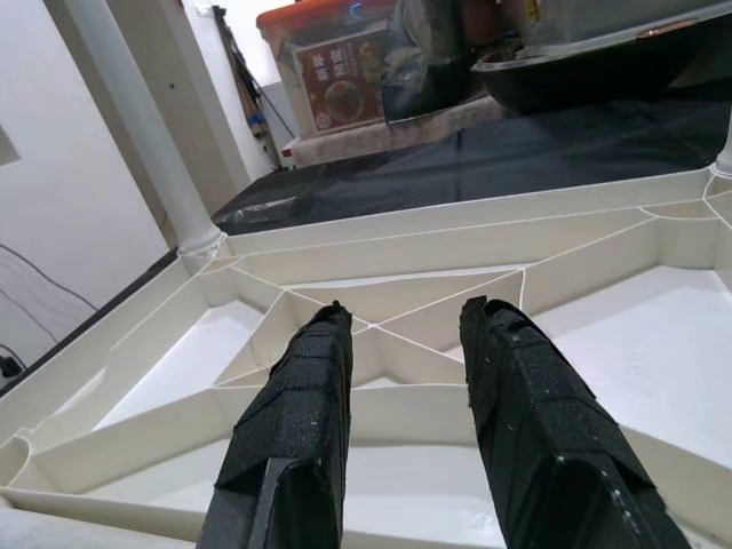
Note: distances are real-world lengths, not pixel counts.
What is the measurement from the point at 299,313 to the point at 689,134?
0.502 meters

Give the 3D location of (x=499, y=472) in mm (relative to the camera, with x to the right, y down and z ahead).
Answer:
(22, 34, 79)

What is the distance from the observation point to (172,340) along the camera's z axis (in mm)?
396

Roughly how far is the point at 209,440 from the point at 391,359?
4.42 inches

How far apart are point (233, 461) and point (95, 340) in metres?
0.388

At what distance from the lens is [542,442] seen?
2.47 inches

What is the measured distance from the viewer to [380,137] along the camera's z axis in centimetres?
113.4

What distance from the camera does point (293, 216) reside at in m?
0.636

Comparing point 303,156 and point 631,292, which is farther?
point 303,156

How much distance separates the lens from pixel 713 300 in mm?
271

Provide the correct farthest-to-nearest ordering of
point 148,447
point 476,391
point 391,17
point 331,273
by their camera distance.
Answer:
point 391,17
point 331,273
point 148,447
point 476,391

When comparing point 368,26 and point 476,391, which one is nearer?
point 476,391

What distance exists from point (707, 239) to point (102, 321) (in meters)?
0.454

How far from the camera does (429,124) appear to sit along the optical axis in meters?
1.113

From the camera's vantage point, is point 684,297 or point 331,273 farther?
point 331,273

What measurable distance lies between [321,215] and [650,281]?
0.403m

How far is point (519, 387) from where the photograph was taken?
0.233ft

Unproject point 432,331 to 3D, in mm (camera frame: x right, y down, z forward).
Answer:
(38, 37, 284)

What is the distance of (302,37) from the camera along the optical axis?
3.528 ft

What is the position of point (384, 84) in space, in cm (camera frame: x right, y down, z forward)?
(3.4, -43.2, 110.0)

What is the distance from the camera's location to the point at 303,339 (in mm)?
86

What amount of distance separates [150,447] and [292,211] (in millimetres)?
441

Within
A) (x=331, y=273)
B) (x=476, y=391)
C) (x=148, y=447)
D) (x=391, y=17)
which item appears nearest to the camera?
(x=476, y=391)
